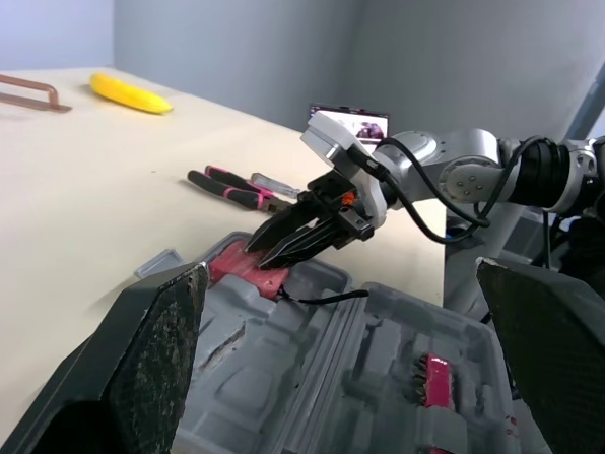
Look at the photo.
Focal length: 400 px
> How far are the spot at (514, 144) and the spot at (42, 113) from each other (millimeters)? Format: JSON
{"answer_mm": 598}
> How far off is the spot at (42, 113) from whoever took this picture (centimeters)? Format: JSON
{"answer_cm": 56.4}
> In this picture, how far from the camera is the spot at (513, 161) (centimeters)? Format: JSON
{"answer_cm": 32.6}
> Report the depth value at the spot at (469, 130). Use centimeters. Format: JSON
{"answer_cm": 34.9}
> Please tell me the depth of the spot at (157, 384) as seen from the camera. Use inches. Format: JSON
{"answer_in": 2.7}
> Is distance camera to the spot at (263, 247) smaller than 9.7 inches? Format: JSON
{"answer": false}
